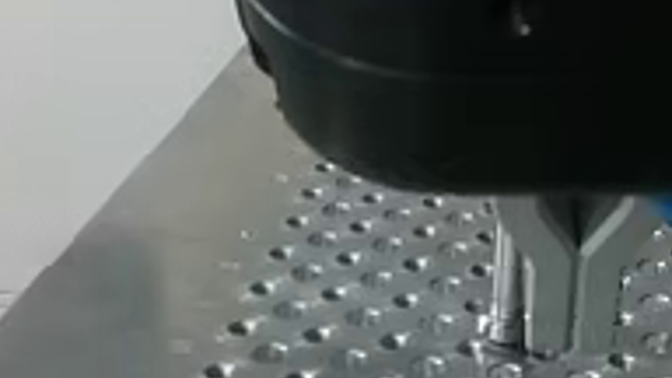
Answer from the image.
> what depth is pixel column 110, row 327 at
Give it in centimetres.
28.8 centimetres
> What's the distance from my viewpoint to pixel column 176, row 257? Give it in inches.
12.6 inches
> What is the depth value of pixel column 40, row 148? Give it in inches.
55.6 inches
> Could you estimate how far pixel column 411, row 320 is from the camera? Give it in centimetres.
28.5 centimetres
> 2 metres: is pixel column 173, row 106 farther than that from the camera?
No
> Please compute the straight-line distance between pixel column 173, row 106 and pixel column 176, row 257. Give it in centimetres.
104.5 centimetres
